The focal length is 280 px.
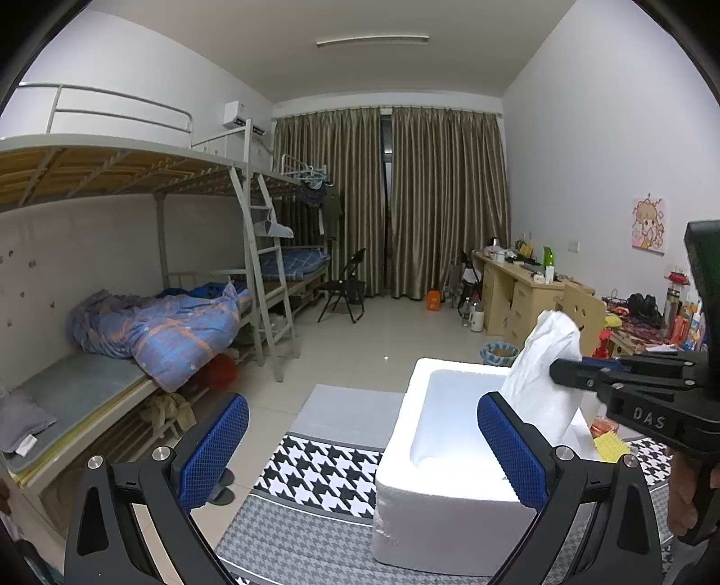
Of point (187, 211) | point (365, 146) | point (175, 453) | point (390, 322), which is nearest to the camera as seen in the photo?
point (175, 453)

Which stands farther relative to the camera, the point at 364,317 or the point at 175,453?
the point at 364,317

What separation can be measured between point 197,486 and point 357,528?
265 mm

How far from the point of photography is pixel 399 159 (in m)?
3.260

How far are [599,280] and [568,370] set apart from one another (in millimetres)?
2007

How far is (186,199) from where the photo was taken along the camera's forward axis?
2.123m

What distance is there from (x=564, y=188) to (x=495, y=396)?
2.648 m

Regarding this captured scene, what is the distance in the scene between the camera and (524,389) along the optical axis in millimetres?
168

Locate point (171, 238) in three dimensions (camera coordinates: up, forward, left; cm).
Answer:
(67.9, 200.2, 172.4)

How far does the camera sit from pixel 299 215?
12.160 feet

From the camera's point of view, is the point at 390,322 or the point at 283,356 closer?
the point at 283,356

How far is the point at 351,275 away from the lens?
3206mm

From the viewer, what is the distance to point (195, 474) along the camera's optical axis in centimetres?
6.3

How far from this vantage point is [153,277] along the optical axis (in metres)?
1.840

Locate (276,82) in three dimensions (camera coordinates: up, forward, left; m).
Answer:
(3.091, 2.612, 1.142)

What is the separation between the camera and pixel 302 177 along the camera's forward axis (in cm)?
262.9

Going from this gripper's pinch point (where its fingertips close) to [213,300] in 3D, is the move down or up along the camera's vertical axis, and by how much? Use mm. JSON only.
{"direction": "up", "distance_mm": 109}

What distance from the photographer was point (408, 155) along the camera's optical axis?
3.217 m

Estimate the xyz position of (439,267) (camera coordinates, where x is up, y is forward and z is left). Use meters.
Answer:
(0.621, 3.612, -1.047)

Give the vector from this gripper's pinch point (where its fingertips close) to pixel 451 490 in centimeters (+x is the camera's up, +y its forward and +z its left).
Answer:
(-7.3, 0.8, -5.4)

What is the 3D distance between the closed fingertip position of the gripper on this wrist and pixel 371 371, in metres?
1.926

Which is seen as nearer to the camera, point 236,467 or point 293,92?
point 236,467

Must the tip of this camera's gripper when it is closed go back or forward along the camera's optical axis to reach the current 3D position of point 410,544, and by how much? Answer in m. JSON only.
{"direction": "forward", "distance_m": 0.036}

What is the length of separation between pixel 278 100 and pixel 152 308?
378.4 centimetres

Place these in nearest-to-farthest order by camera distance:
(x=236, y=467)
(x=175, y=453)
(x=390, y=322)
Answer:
(x=175, y=453), (x=236, y=467), (x=390, y=322)

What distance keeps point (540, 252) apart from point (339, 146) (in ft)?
9.457

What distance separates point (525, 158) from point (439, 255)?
1.757 m
